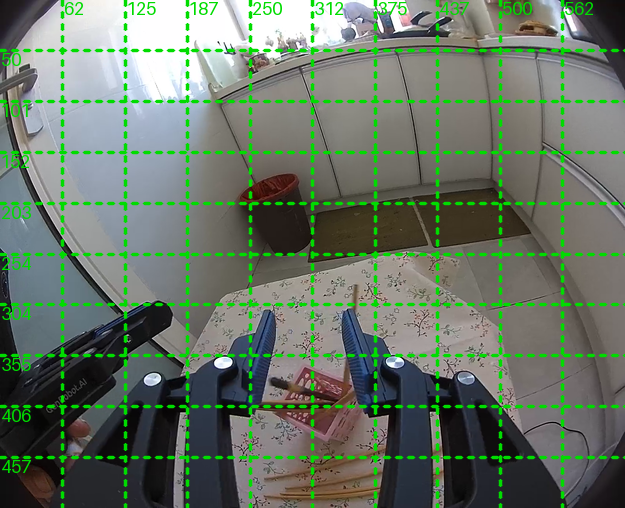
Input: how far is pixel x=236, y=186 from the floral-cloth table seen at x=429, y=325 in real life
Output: 938 mm.
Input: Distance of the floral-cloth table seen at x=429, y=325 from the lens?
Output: 367 mm.
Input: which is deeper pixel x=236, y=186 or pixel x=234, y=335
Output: Pixel x=236, y=186.
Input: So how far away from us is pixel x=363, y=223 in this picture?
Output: 1082 mm.
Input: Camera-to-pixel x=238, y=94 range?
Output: 853 mm.
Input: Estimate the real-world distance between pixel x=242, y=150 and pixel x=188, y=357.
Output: 941 mm.
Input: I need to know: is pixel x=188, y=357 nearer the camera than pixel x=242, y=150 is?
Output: Yes.
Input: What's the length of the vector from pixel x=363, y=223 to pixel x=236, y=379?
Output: 1061 mm.
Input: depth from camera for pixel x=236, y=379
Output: 77 mm.
